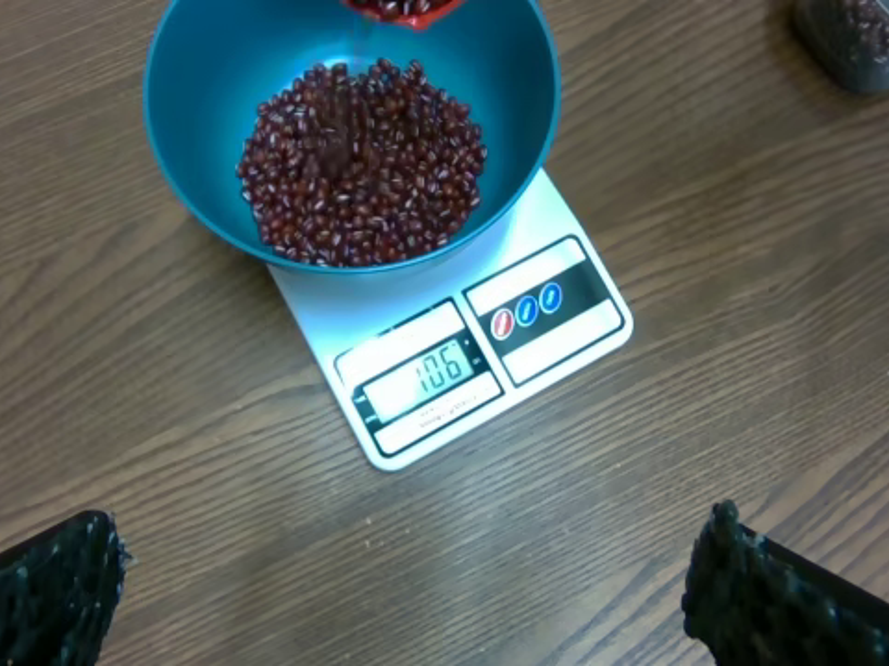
> to reach the tub at (876, 37) the gripper should move how much each direction in its frame
24.8 cm to the right, 7.5 cm up, 28.6 cm forward
> whats the distance gripper tips -> the scale at (562, 304)
23.1 cm
> At what distance from the camera does the bowl at (200, 93) appear?
27.1 cm
